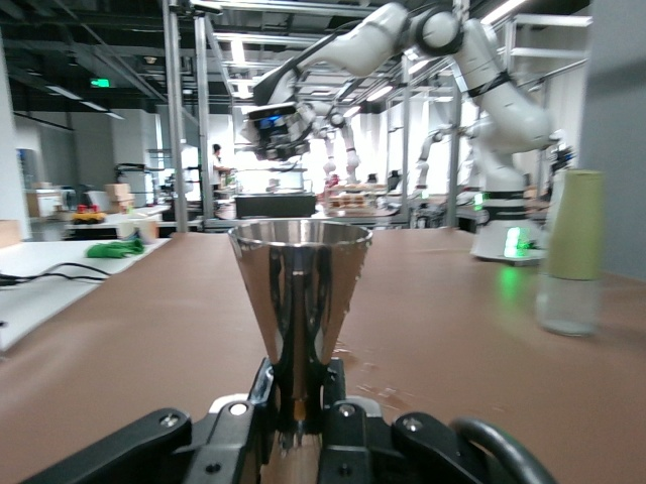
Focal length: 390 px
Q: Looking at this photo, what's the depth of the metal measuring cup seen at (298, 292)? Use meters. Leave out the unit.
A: 0.108
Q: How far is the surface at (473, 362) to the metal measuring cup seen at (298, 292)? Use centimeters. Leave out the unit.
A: 44.0
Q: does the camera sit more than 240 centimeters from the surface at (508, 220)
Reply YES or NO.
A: NO.
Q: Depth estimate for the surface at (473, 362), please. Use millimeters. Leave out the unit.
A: 482
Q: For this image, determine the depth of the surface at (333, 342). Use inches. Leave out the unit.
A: 4.9
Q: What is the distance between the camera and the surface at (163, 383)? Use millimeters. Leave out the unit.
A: 435
